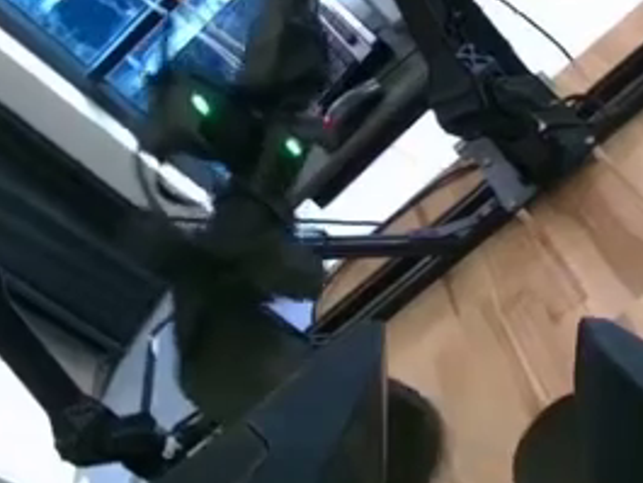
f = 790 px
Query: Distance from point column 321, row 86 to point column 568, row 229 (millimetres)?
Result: 324
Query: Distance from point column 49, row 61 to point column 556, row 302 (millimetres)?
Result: 3298
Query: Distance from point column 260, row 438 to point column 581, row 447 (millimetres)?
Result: 362
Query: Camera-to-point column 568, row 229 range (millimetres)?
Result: 783
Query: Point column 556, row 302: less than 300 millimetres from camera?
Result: nope
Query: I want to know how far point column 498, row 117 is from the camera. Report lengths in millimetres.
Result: 816
